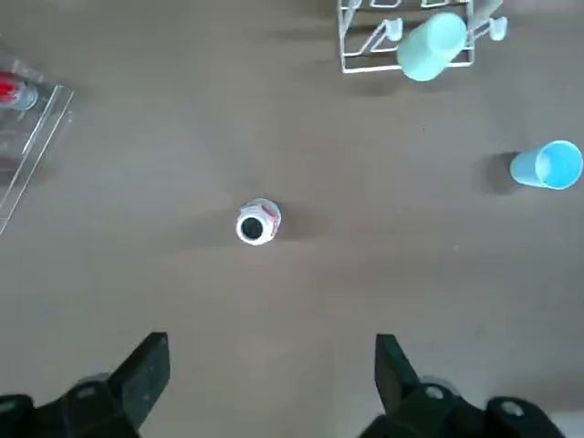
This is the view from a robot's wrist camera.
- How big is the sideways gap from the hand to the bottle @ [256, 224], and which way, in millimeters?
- left: 44 millimeters
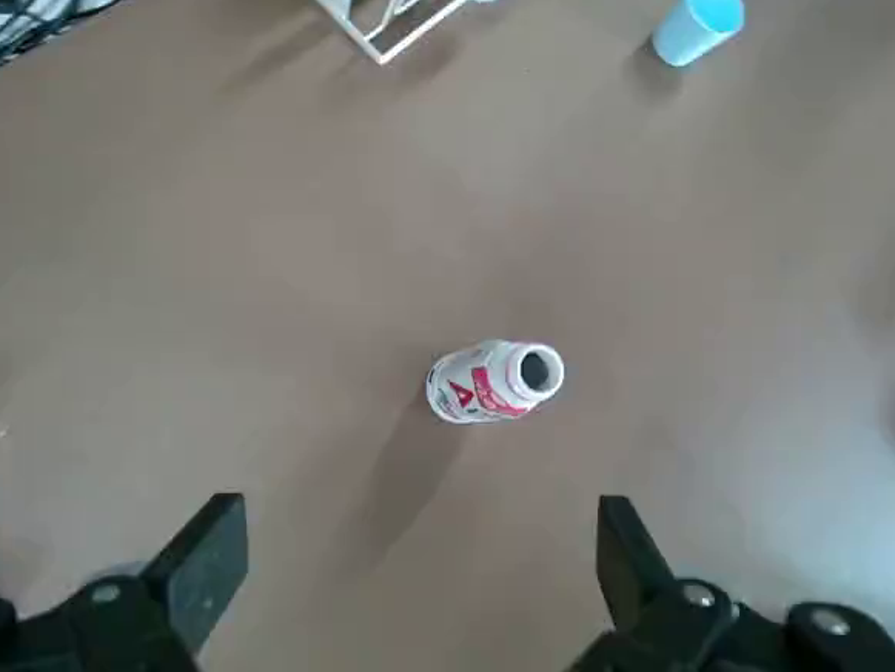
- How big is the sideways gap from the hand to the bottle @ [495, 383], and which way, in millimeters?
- right: 30 millimeters
